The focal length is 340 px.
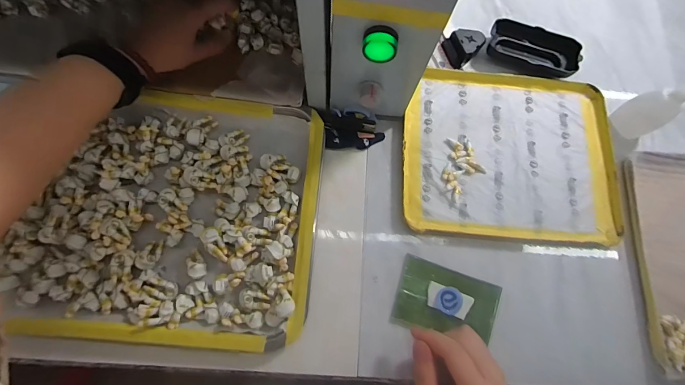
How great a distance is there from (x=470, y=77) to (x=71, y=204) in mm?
467

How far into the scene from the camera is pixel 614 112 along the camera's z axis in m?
0.41

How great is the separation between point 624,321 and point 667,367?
0.165 ft

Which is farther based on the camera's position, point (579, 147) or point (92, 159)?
point (579, 147)

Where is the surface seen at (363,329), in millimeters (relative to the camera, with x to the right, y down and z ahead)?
(21, 140, 343)

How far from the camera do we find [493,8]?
0.45 metres

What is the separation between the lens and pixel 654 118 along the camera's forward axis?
373mm

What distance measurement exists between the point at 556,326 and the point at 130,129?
1.681ft

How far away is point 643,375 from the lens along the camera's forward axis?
0.34m

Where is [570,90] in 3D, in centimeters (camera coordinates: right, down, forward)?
(28.2, -12.6, 41.5)

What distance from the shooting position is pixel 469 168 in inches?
15.16

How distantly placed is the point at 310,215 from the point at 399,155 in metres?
0.13

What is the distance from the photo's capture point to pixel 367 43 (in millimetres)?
266

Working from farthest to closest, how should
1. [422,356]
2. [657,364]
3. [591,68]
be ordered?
[591,68] > [657,364] > [422,356]

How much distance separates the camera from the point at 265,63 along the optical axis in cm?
37.9

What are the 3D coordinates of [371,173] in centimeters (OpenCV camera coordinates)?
(3.4, -2.2, 38.7)

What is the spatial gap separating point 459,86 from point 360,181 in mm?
173

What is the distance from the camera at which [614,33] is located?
0.45m

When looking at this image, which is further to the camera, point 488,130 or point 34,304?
point 488,130

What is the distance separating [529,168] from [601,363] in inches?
8.47

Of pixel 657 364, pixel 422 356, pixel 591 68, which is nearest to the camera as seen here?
pixel 422 356

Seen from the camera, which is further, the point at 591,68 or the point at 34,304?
the point at 591,68

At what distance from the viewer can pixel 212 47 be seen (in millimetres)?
386
